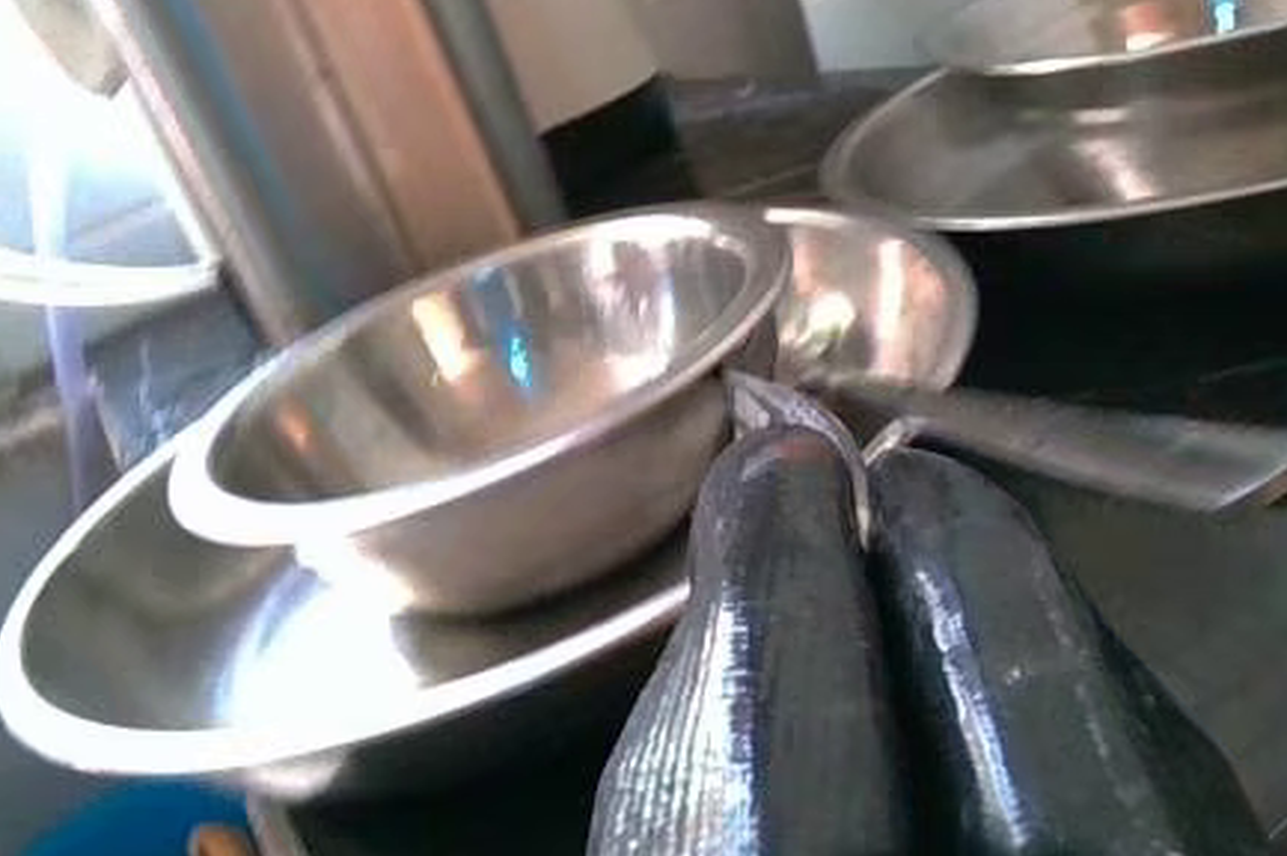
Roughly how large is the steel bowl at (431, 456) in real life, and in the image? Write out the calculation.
True size ~ 9.3 cm
Edges: (209, 537), (771, 334)
Apparent size = sqrt((771 - 209)**2 + (537 - 334)**2) = 598 px
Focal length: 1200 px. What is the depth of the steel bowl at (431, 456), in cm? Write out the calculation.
Depth = focal length * true size / apparent size = 1200 * 9.3 / 598 = 18.7 cm
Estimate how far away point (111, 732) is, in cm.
16.4
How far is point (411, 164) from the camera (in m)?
0.374
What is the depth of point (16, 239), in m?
0.501
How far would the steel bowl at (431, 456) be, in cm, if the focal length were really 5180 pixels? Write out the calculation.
Depth = focal length * true size / apparent size = 5180 * 9.3 / 598 = 80.6 cm
